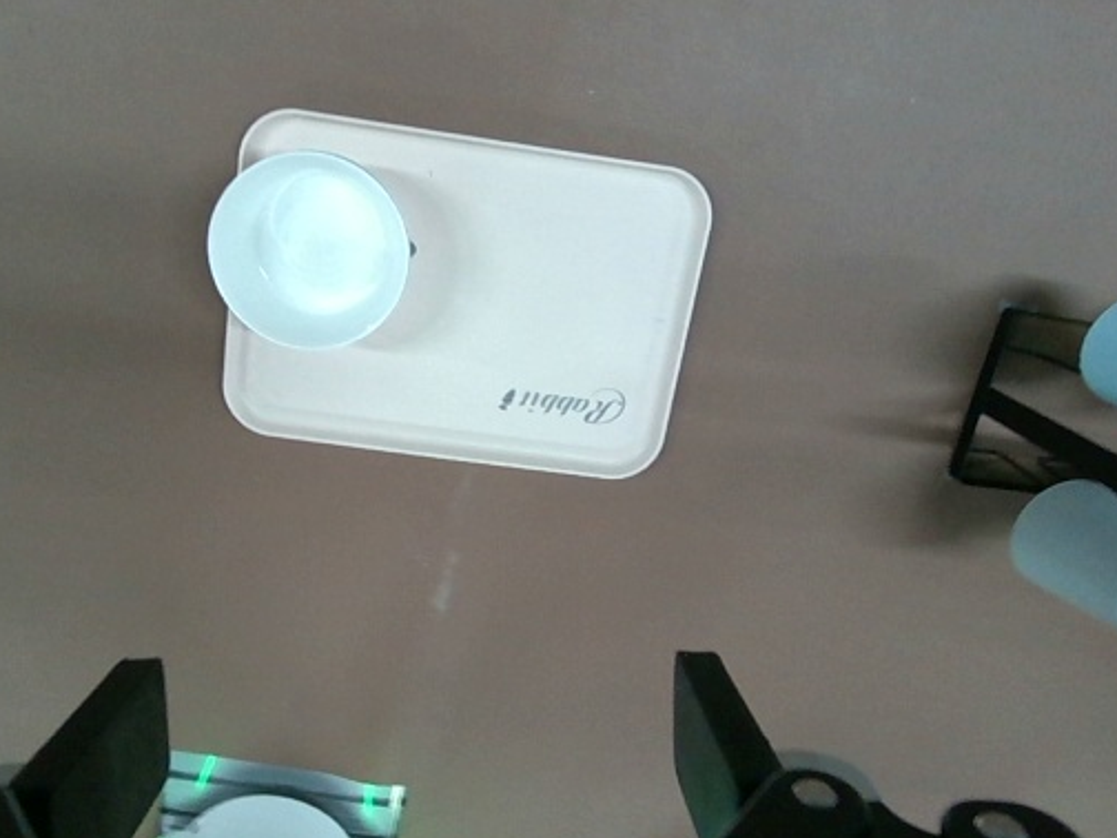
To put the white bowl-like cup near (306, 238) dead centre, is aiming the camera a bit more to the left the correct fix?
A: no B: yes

B

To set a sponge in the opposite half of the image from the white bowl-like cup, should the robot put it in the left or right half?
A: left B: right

B

